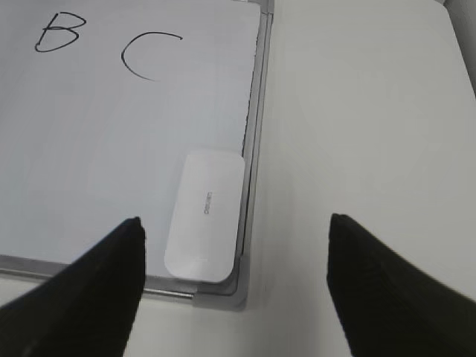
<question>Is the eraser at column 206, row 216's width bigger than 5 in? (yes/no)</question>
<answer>no</answer>
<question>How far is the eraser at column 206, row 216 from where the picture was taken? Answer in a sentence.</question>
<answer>Looking through the camera, the eraser at column 206, row 216 is about 0.353 m away.</answer>
